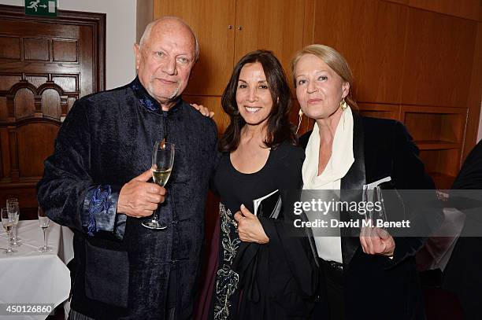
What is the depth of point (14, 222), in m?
2.27
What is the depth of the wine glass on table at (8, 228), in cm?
226.0
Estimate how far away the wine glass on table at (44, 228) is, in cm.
226.2
